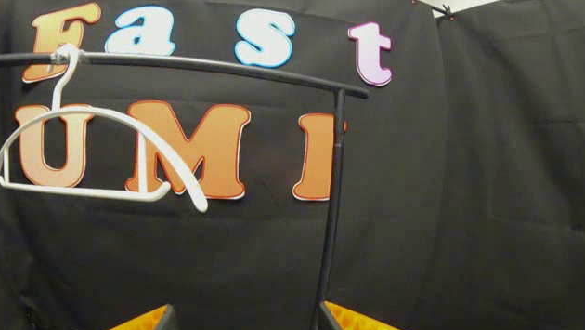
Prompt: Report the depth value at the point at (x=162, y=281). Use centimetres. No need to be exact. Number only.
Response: 92

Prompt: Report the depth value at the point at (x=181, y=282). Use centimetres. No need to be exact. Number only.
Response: 93

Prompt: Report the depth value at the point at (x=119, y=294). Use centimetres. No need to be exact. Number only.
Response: 89

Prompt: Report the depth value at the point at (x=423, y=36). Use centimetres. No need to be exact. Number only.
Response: 102

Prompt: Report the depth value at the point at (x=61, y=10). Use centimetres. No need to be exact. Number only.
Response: 66

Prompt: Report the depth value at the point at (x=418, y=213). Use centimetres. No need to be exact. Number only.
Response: 104

